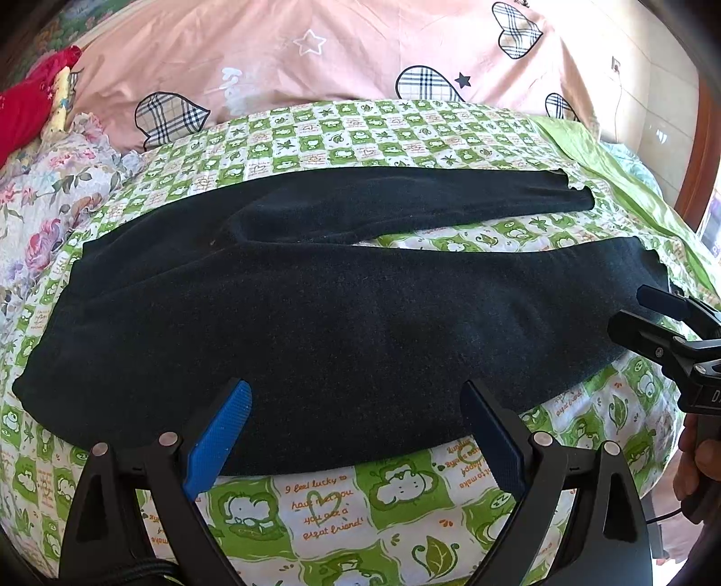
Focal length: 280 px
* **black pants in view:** Y
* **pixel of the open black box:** No open black box visible
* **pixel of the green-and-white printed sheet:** (325, 505)
